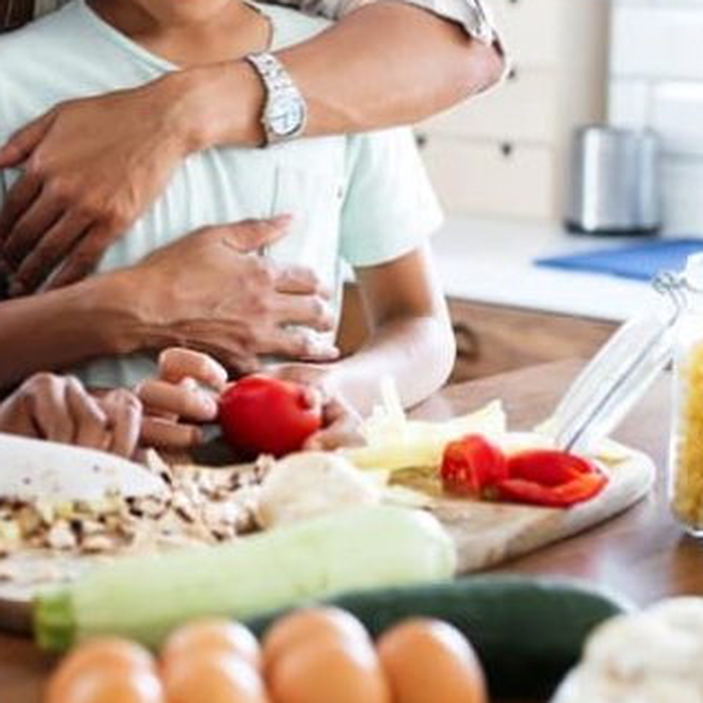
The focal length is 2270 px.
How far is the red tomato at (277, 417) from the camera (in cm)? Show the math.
Edges: (216, 419), (325, 419)
Physical span ≈ 7.9 cm
Span in pixels = 325 - 216 = 109 px
Depth = focal length * physical span / span in pixels = 2270 * 7.9 / 109 = 164.5 cm
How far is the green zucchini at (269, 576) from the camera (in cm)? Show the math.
Edges: (33, 624), (448, 534)
Physical span ≈ 22.4 cm
Span in pixels = sqrt((448 - 33)^2 + (624 - 534)^2) = 425 px
Depth = focal length * physical span / span in pixels = 2270 * 22.4 / 425 = 119.6 cm
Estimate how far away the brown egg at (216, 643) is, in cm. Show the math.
Edges: (162, 645), (260, 648)
Physical span ≈ 4.3 cm
Span in pixels = sqrt((260 - 162)^2 + (648 - 645)^2) = 98 px
Depth = focal length * physical span / span in pixels = 2270 * 4.3 / 98 = 99.6 cm
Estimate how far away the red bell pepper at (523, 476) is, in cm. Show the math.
Edges: (440, 460), (606, 486)
Physical span ≈ 11.2 cm
Span in pixels = sqrt((606 - 440)^2 + (486 - 460)^2) = 168 px
Depth = focal length * physical span / span in pixels = 2270 * 11.2 / 168 = 151.3 cm
